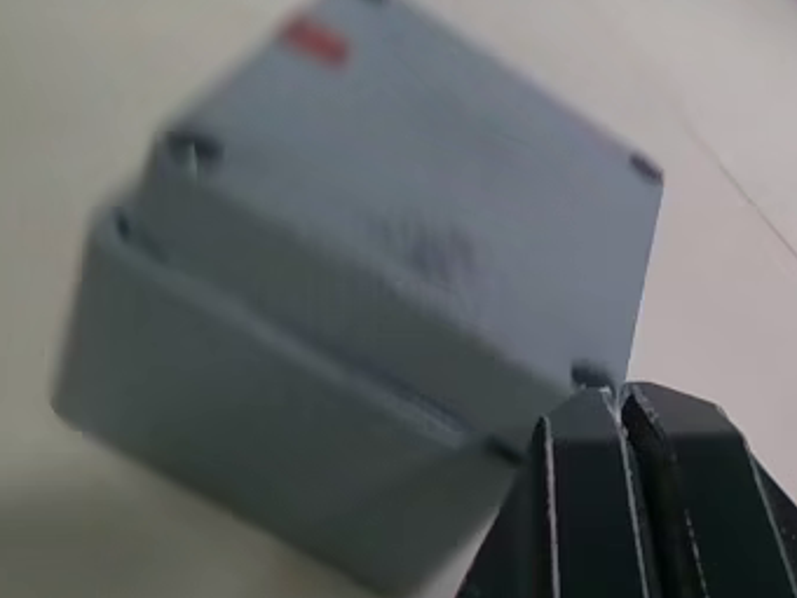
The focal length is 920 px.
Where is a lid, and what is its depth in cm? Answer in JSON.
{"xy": [448, 158], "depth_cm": 13.7}
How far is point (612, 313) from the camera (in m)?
0.133
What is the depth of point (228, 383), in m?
0.124
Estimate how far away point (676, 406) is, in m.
0.099
